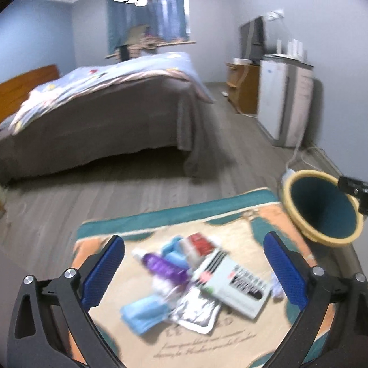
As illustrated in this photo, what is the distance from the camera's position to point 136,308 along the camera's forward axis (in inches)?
8.47

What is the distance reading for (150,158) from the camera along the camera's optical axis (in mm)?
1028

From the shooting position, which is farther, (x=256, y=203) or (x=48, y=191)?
(x=48, y=191)

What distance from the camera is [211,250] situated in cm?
28.7

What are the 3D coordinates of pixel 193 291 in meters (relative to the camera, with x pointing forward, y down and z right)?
(0.261, 0.186, 0.015)

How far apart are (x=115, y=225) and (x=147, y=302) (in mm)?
206

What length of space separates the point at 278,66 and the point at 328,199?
2.735ft

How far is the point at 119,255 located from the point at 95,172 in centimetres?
102.3

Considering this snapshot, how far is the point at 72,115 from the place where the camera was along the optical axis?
0.738 metres

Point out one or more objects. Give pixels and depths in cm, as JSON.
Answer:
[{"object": "red-and-white packet", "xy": [200, 243], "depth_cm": 29.8}, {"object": "silver foil pouch", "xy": [194, 311], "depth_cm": 23.3}, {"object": "rug", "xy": [231, 226], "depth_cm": 35.9}, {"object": "white printed box", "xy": [237, 286], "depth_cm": 23.7}, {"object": "purple bottle", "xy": [163, 266], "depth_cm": 27.8}]

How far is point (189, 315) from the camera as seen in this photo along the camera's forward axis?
23.0cm

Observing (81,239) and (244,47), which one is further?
(244,47)

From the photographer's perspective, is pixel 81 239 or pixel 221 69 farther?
pixel 221 69

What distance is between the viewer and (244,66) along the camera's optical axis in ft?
4.045

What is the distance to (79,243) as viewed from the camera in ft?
1.148

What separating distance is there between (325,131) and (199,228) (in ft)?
3.355

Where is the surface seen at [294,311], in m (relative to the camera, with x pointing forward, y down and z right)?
(0.195, 0.221, 0.187)

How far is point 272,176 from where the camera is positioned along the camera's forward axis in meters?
0.826
